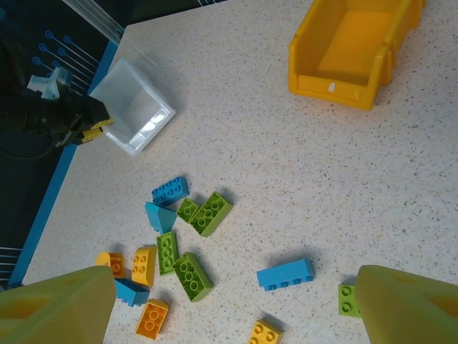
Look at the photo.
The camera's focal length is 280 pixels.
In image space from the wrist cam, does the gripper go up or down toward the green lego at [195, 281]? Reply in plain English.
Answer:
Down.
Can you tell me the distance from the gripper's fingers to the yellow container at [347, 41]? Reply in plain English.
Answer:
The gap is 44.0 cm.
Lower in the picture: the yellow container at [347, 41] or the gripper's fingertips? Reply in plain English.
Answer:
In the picture, the gripper's fingertips appear lower than the yellow container at [347, 41].
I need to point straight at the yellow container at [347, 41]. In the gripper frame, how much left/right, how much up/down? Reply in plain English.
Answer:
It's 17.4 cm right and 6.8 cm up in the gripper's frame.
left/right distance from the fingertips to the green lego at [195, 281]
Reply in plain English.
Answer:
About 5.2 cm left.
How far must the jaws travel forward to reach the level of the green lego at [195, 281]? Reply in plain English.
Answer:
Something like 21.8 cm.
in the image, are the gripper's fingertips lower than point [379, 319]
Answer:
No.
